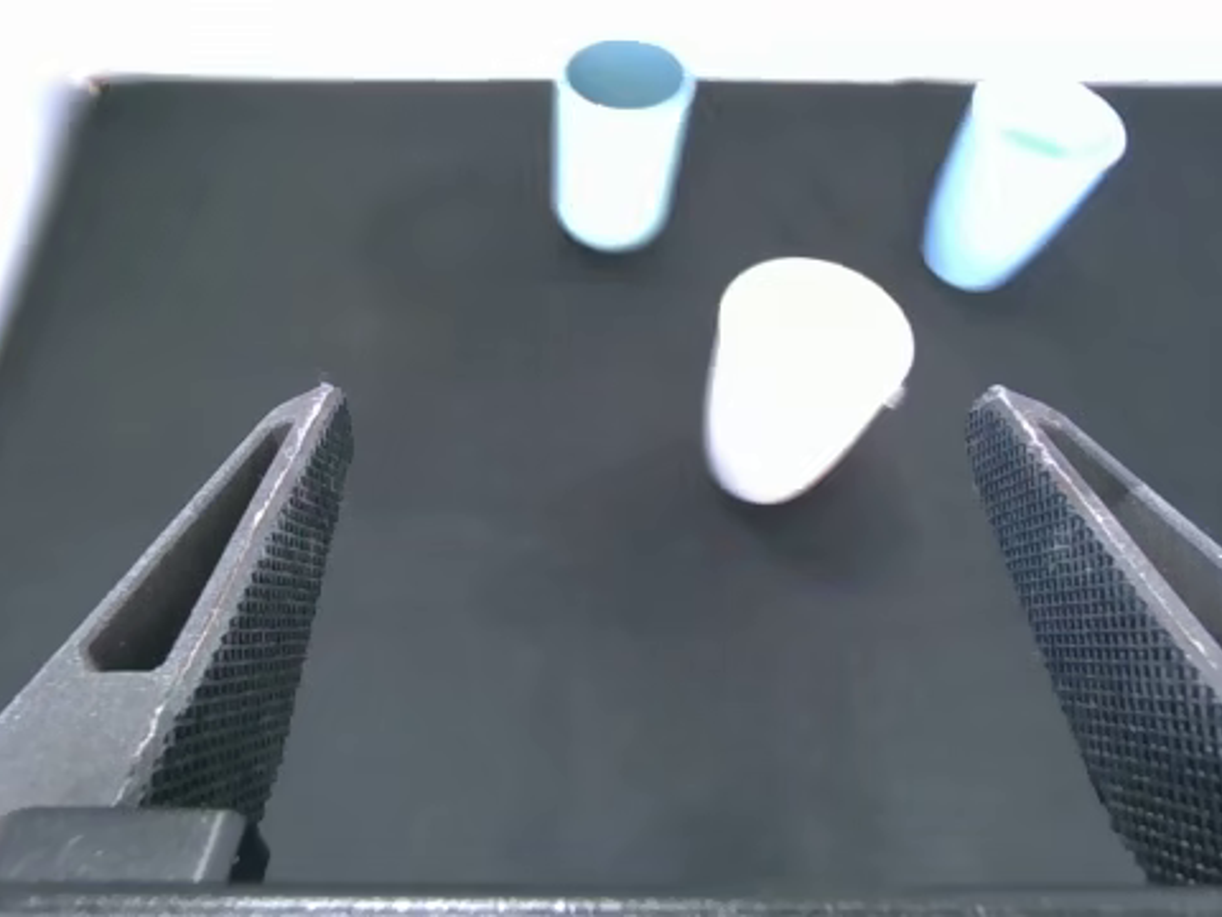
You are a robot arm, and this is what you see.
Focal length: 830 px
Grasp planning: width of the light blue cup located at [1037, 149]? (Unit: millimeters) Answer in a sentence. The physical width of the light blue cup located at [1037, 149] comes out to 73 millimeters.
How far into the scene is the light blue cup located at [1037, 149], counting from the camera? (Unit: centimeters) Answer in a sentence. The distance from the camera to the light blue cup located at [1037, 149] is 44.4 centimeters.
